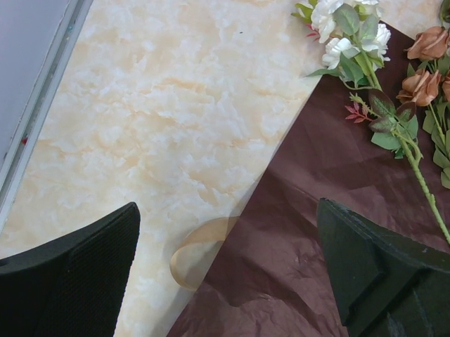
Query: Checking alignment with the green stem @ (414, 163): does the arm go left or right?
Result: Right, I think.
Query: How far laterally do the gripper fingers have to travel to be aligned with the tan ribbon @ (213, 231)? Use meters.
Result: Looks like 0.021 meters left.
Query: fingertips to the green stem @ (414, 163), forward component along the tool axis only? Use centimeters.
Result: About 15.0 centimeters along the axis.
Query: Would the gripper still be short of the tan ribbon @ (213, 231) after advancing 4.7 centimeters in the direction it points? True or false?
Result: True
